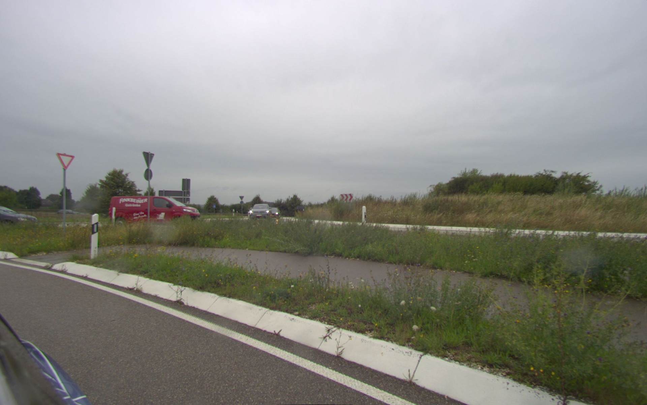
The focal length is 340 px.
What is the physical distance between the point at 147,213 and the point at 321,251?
46.9 ft

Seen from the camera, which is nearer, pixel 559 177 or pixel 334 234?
pixel 334 234

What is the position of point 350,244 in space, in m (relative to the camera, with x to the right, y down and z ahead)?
(0.88, 1.15, 9.21)

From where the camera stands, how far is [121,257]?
7.93m

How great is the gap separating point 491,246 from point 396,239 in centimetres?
231

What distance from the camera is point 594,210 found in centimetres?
1866

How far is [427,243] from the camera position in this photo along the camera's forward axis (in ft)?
23.8

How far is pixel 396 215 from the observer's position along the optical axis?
73.3 ft

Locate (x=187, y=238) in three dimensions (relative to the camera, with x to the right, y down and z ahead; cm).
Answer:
(-446, 123, 1147)

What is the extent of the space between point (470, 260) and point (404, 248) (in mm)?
1377

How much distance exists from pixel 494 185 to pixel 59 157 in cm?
3295

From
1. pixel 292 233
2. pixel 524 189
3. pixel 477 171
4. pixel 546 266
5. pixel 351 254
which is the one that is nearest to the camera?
pixel 546 266

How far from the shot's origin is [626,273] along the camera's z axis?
5.07 meters

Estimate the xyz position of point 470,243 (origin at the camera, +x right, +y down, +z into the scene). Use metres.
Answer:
(3.25, 0.88, 7.18)

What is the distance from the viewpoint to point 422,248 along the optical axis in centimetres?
719

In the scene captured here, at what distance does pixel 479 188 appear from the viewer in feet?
107

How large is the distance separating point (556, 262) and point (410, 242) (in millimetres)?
3004

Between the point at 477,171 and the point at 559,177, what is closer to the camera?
the point at 559,177

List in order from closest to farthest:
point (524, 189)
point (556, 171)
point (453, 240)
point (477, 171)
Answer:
point (453, 240) < point (524, 189) < point (556, 171) < point (477, 171)

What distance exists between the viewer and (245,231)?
38.0ft

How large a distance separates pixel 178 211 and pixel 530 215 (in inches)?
813

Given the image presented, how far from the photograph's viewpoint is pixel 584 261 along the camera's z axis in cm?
533

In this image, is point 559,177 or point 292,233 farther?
point 559,177
